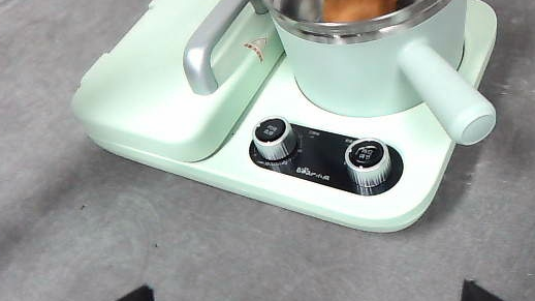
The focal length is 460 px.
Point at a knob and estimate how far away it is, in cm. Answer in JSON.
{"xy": [367, 155], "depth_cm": 35.1}
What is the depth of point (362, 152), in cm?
35.4
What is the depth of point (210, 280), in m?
0.40
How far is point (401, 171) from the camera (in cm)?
35.4
